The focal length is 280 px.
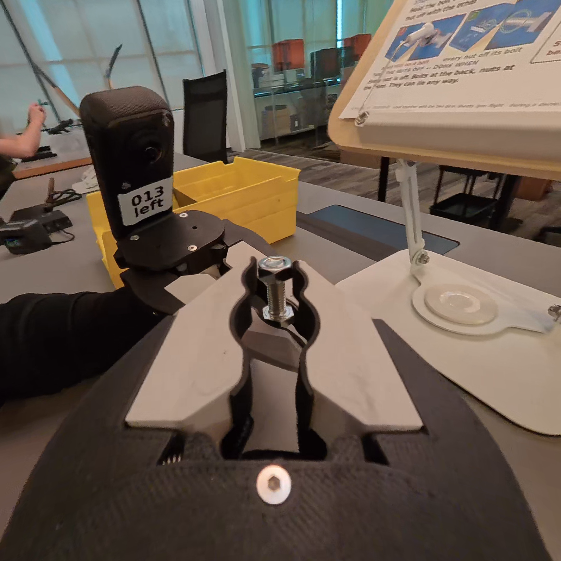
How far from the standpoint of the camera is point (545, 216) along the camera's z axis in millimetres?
1909

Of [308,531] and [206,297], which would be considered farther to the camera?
[206,297]

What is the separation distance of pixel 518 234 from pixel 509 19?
2.007 meters

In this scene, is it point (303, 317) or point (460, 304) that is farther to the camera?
point (460, 304)

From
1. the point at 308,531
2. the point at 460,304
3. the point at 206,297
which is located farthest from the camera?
the point at 460,304

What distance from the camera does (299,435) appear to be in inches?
8.02

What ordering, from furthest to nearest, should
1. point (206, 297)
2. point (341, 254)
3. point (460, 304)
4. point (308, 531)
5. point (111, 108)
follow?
1. point (341, 254)
2. point (460, 304)
3. point (111, 108)
4. point (206, 297)
5. point (308, 531)

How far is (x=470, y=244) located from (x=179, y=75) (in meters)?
5.390

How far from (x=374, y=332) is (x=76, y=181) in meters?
1.466

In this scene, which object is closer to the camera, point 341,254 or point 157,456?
point 157,456

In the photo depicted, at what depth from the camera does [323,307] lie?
100 mm

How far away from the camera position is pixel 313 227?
509 mm

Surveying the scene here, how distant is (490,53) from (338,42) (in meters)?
6.116

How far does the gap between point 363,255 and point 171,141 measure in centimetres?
30.6

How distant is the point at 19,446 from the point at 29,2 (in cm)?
535.8

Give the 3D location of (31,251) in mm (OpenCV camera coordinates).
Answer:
(-514, -59, 575)

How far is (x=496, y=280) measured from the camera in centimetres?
32.5

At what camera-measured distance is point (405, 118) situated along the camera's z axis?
211mm

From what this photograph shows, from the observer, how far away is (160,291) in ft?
0.543

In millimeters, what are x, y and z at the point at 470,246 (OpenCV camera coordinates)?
(261, -45, 399)

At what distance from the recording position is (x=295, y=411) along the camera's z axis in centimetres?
22.2

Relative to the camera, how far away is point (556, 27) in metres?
0.182

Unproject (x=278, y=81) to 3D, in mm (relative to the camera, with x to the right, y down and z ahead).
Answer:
(-40, -3223, 4750)
